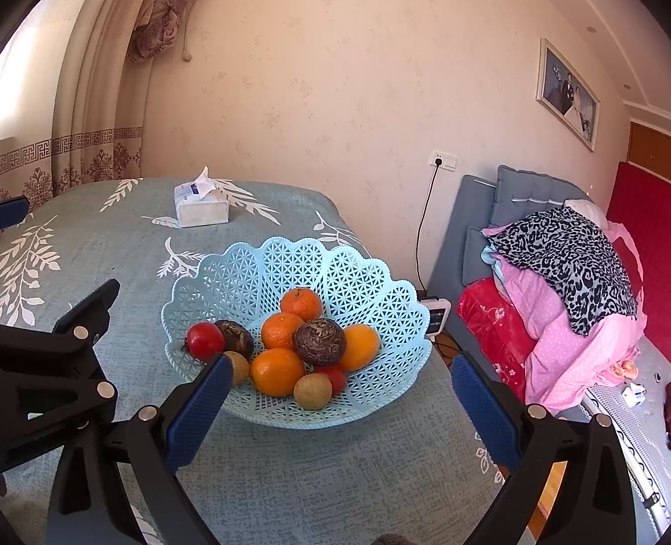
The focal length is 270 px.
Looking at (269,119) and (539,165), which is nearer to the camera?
(269,119)

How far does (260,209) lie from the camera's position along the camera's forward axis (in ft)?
1.75

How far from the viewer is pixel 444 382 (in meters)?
0.22

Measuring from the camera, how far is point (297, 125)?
110.7 centimetres

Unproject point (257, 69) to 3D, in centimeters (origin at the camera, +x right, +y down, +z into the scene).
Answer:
(-34.8, -90.2, 93.1)

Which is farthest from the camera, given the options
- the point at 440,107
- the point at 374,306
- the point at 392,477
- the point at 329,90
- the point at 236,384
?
the point at 440,107

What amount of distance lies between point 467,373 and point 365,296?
191 millimetres

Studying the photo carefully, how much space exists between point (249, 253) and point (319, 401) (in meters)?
0.17

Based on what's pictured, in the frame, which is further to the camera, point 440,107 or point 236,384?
point 440,107

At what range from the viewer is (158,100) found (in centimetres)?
86.7

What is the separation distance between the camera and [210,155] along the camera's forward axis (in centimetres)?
107.6

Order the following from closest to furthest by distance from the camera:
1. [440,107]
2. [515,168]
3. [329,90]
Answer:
[329,90]
[440,107]
[515,168]

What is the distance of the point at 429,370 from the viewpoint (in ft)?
0.75

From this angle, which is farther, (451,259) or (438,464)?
(451,259)

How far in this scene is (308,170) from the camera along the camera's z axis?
122.6 cm

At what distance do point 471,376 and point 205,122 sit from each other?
1.32 m

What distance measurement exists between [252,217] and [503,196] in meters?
1.38

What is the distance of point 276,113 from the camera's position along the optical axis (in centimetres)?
105.9

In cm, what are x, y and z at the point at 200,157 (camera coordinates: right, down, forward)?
(-61.8, -53.0, 106.7)

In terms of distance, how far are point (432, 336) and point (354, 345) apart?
1345 millimetres

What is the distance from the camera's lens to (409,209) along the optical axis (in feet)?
4.73

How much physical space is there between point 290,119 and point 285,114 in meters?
0.04

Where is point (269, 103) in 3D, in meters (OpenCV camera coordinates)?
(-0.298, -0.755, 1.029)
